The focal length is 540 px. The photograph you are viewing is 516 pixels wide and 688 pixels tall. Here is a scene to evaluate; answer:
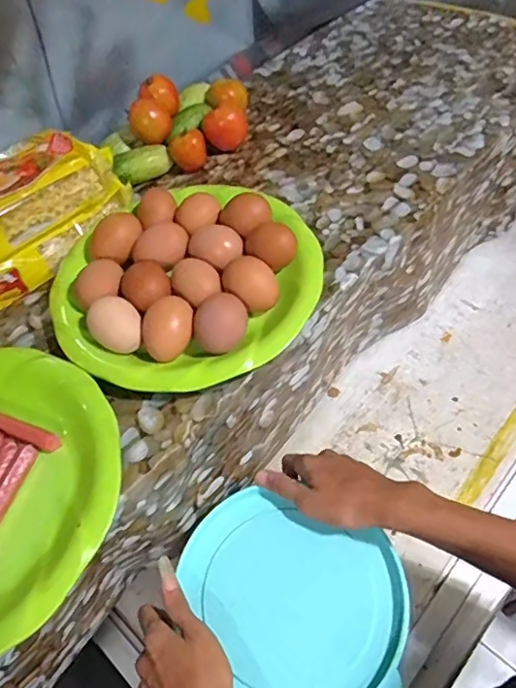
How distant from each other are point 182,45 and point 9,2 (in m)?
0.319

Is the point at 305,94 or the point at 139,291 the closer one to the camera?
the point at 139,291

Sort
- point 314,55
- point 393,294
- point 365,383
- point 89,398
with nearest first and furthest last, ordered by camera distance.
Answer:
point 89,398 < point 393,294 < point 365,383 < point 314,55

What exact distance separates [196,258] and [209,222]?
0.156 ft

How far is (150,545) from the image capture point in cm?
47.4

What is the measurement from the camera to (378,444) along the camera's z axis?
630 millimetres

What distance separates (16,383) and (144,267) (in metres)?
0.142

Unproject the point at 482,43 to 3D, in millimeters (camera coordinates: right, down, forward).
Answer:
(301, -404, 725)

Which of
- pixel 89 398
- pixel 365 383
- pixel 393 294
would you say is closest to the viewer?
pixel 89 398

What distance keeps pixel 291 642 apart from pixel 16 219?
1.429 feet

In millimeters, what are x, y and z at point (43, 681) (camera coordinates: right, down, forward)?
(-185, 290, 465)

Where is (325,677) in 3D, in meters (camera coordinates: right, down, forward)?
(0.052, 0.257, 0.416)

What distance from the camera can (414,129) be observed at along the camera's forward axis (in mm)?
627

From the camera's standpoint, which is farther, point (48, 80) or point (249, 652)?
point (48, 80)

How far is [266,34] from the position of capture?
3.461ft

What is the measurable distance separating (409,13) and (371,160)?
1.223 ft

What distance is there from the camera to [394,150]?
603 millimetres

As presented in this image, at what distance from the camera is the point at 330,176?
58.7cm

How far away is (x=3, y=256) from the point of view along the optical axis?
48.4 cm

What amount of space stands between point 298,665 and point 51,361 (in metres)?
0.310

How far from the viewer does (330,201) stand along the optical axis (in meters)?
0.565

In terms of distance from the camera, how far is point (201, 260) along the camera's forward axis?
479 mm

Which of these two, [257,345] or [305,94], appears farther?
[305,94]
